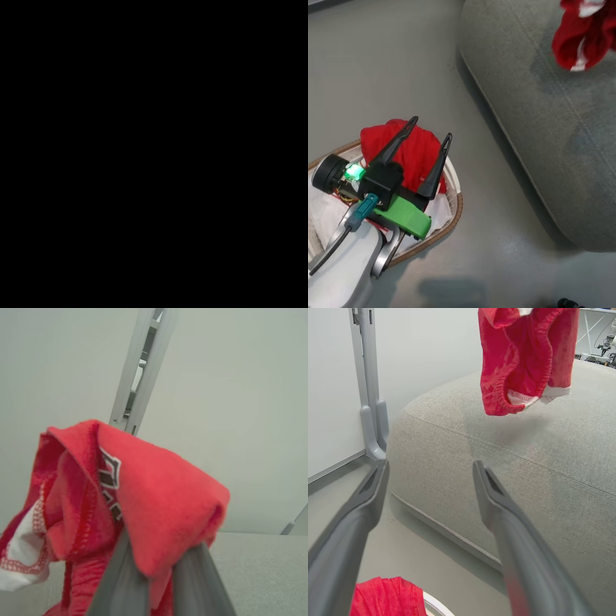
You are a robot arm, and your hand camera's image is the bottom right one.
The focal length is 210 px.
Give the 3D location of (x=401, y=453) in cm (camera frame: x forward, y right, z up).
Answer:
(45.2, -13.5, 1.9)

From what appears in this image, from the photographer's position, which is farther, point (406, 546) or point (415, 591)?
point (406, 546)

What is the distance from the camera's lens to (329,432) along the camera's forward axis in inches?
22.50

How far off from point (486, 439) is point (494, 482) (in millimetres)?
289

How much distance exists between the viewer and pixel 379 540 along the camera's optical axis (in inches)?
20.65

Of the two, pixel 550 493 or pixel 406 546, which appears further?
pixel 406 546

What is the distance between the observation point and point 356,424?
65.0 cm

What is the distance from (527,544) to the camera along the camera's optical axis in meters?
0.07

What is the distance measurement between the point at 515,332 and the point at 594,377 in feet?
1.83

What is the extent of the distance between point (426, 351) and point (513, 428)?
0.62 metres

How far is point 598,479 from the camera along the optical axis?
1.086ft

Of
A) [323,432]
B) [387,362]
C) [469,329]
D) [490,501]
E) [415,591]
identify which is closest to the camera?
[490,501]

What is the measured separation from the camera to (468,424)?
1.323 feet

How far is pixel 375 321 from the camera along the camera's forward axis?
579mm

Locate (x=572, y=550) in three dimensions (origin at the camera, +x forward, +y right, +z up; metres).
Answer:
(0.343, 0.171, -0.139)

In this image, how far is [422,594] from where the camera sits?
0.30 metres

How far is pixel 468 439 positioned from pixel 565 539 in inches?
8.84

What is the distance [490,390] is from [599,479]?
0.20m

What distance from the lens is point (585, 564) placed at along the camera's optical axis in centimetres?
34.1

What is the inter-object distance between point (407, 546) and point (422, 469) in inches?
9.61

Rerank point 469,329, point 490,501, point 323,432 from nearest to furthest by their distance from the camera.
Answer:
1. point 490,501
2. point 323,432
3. point 469,329

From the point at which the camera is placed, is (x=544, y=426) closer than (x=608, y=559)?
No

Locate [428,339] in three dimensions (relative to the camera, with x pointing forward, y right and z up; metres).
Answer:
(0.806, -0.129, 0.478)
